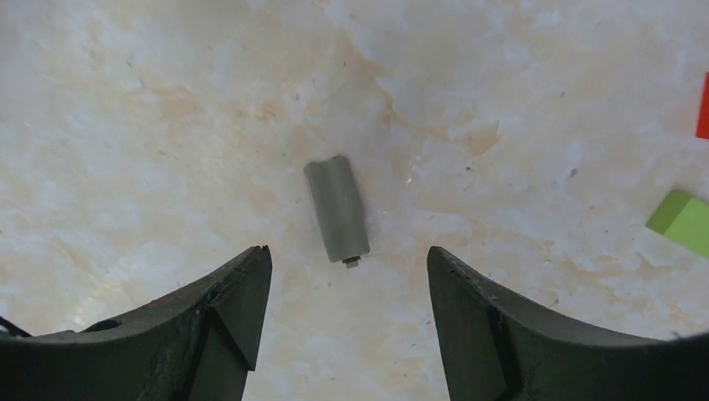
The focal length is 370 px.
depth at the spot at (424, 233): 21.4 cm.
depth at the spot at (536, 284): 22.7 cm.
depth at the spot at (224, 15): 17.7 cm.
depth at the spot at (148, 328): 6.9 cm.
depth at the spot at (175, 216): 20.7 cm.
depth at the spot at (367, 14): 17.8 cm.
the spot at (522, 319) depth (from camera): 7.7 cm.
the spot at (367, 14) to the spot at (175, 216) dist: 14.9 cm.
